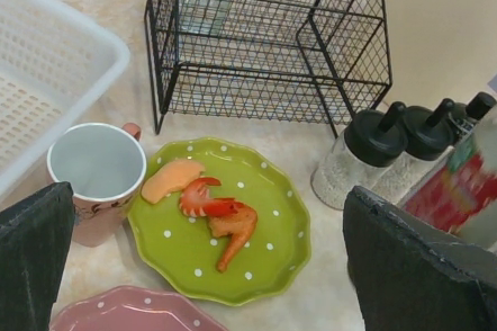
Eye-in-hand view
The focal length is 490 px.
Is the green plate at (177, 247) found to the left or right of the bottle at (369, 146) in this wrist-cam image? left
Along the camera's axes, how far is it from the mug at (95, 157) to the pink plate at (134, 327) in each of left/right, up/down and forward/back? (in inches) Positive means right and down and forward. (+1.6, +5.7, -1.3)
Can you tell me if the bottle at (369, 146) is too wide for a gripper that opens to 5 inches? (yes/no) no
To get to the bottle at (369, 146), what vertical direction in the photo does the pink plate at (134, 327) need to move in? up
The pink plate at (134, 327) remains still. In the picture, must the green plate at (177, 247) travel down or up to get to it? down
